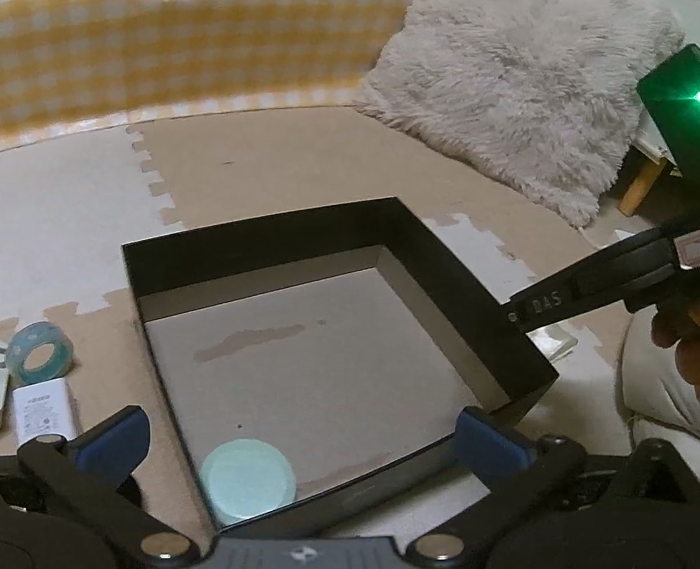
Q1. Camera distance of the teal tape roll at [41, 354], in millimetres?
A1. It's roughly 227 mm from the lens.

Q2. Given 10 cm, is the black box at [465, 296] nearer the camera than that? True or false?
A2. False

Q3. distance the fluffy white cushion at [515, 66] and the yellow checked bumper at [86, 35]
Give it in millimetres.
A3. The distance is about 482 mm.

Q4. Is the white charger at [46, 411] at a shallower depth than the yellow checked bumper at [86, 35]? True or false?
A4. True

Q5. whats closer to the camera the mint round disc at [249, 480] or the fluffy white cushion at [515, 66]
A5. the mint round disc

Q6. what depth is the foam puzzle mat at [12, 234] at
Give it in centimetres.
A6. That's 32.3 cm.

